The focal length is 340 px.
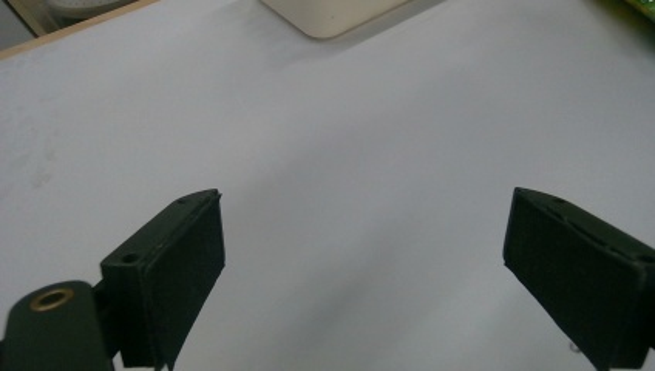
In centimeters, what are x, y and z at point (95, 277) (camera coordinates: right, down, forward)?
(-12.2, 4.8, 17.5)

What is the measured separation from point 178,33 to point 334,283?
0.909 feet

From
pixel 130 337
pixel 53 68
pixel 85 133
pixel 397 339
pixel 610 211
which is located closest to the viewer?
pixel 130 337

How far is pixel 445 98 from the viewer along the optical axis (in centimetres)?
23.1

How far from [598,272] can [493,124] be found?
0.543 ft

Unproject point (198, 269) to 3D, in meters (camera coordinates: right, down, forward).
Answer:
(-0.032, 0.021, 0.082)

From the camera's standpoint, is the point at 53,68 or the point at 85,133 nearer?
the point at 85,133

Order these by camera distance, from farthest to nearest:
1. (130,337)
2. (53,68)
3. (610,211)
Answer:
(53,68), (610,211), (130,337)

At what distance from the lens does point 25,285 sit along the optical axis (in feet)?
0.573

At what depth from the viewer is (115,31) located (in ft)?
1.046

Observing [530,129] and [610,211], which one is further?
[530,129]

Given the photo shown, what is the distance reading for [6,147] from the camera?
237 millimetres

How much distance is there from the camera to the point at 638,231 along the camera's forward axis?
16.6cm

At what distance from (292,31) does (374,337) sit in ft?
0.837

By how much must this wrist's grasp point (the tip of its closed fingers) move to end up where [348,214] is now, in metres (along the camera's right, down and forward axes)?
(0.002, 0.008, 0.071)

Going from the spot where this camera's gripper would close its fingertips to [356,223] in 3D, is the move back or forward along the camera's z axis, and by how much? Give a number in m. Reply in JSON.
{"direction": "forward", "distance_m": 0.068}

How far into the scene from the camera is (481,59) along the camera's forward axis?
253mm

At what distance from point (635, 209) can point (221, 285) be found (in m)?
0.216

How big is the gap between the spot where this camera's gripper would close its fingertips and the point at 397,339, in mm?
71

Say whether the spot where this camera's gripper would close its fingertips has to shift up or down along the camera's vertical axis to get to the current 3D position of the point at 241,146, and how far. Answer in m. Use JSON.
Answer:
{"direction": "up", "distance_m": 0.033}

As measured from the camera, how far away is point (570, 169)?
0.625ft

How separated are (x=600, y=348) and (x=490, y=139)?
15.8cm

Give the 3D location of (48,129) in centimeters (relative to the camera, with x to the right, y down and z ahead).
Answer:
(-20.6, -4.2, 24.5)

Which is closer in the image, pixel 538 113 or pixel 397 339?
pixel 397 339

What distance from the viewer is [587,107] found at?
0.217 meters

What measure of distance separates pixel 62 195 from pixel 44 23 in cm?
133.0

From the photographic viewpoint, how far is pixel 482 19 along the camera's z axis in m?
0.284
